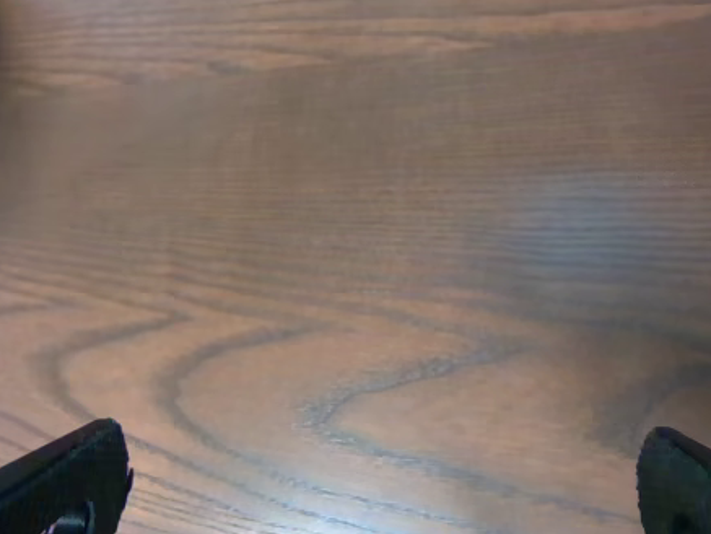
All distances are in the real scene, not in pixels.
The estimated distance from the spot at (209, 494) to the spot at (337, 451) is 0.074 metres.
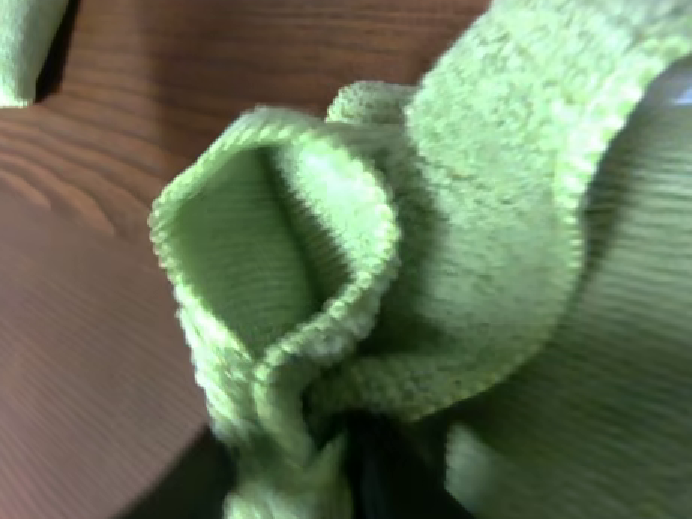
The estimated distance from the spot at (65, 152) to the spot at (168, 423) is 0.157 metres.
